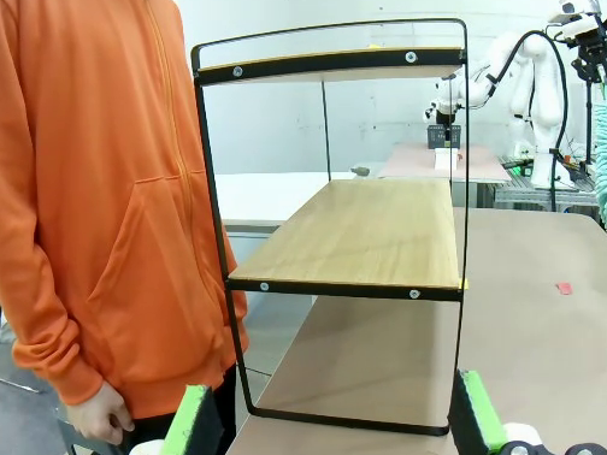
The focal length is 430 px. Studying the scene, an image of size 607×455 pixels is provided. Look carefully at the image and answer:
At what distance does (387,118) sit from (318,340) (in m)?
3.167

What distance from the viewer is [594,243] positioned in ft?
2.582

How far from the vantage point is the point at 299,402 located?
442mm

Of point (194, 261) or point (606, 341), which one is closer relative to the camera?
point (606, 341)

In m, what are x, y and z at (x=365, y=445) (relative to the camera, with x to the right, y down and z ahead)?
(0.059, 0.205, 0.370)

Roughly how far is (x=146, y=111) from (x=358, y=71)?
13.21 inches

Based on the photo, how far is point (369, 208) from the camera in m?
0.541

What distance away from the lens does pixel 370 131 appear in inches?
139.77

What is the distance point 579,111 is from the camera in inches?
101.39

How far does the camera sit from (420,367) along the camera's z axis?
481 mm

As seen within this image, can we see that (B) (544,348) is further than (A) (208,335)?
No

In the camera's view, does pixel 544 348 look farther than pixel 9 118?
Yes

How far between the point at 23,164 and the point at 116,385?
1.076 feet

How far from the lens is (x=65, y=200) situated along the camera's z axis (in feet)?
1.585

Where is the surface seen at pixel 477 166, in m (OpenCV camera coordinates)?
(0.841, -0.309, 1.989)

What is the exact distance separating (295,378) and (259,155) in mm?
2418

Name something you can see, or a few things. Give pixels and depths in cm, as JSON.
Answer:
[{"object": "shelf", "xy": [358, 232], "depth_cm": 46.2}]

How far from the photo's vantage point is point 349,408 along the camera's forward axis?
42.8 cm
